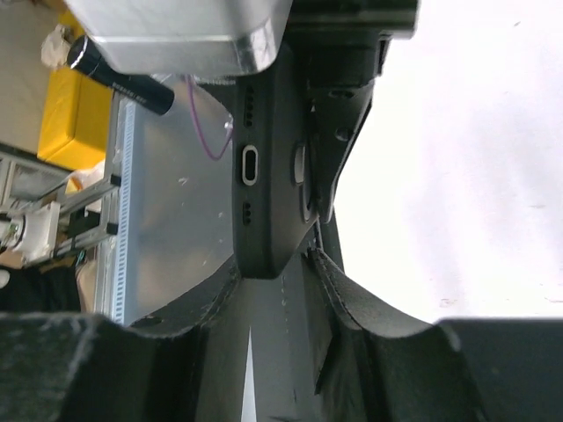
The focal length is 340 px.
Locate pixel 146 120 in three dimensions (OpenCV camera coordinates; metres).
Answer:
(-0.335, -0.230, 0.837)

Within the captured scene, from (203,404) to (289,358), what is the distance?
43.2 cm

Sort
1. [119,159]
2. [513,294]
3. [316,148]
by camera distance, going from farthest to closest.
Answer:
[119,159]
[513,294]
[316,148]

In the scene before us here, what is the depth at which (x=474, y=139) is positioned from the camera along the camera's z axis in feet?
1.32

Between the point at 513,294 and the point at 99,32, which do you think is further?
the point at 513,294

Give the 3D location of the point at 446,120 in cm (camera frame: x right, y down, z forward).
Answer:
(20.5, -11.7, 42.7)

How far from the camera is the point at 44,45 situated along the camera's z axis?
234.8cm

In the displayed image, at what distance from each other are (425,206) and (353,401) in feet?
1.28

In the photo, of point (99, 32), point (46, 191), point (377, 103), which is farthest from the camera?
point (46, 191)

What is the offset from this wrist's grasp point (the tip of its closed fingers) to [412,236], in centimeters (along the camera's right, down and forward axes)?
(15.9, 1.1, 26.7)

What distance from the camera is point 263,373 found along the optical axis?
1.577ft

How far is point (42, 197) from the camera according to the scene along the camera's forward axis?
2812 millimetres

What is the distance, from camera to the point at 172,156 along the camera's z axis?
0.74 meters

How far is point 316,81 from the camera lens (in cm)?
11.7

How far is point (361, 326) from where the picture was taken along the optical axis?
0.217 ft

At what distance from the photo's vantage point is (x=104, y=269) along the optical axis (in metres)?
0.78

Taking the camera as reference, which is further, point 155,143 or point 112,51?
point 155,143

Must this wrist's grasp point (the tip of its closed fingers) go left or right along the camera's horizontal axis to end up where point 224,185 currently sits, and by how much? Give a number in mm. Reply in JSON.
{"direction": "left", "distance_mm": 104}

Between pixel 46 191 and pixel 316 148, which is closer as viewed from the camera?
pixel 316 148

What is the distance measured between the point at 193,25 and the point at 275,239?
6.3cm

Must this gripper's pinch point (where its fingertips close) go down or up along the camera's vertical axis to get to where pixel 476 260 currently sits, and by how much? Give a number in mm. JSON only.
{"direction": "down", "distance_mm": 34}

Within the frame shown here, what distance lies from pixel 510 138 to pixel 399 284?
0.21m

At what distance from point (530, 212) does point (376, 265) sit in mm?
174

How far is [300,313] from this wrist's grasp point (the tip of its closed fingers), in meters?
0.35

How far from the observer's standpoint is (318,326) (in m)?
0.10

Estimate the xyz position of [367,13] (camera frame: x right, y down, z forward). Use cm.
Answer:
(2.6, -6.2, 10.5)
